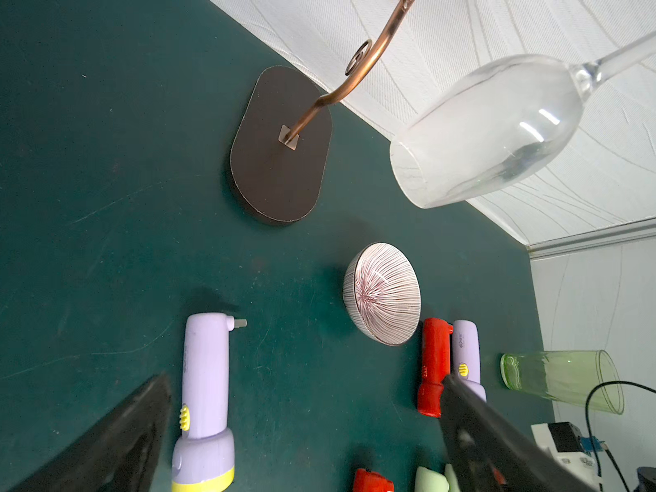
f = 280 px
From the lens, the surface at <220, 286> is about 0.270 m away.
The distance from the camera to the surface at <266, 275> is 0.303 m.
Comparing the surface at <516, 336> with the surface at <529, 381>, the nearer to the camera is the surface at <529, 381>.
